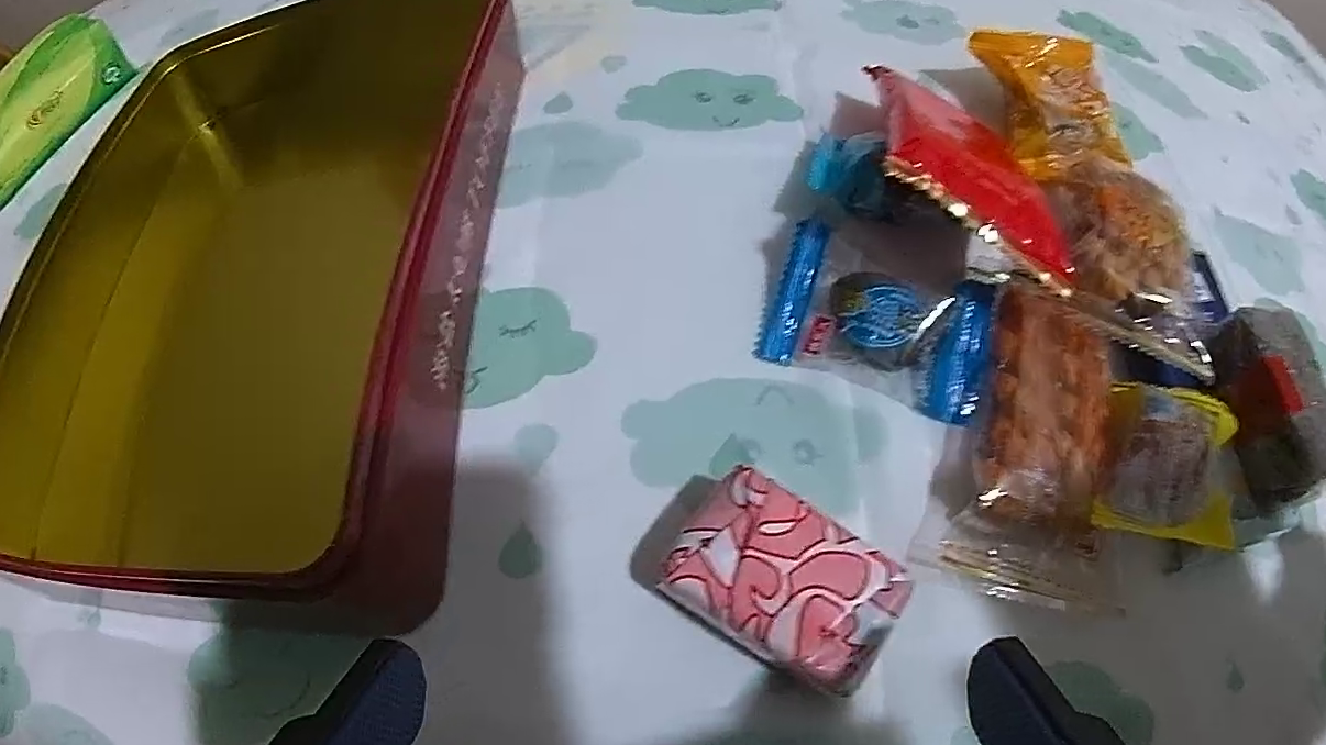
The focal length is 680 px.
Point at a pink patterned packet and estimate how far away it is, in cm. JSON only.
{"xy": [759, 562], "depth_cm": 13.9}
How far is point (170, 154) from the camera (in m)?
0.219
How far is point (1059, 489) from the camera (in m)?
0.155
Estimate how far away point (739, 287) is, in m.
0.198
